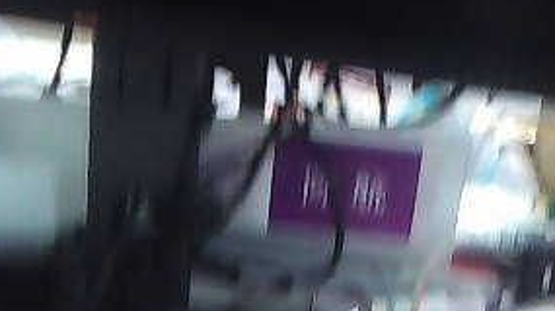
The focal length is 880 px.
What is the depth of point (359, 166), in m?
0.653
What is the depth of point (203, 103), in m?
0.585
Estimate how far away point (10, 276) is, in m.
0.638
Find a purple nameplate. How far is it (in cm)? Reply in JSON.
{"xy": [378, 177], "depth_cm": 65.7}
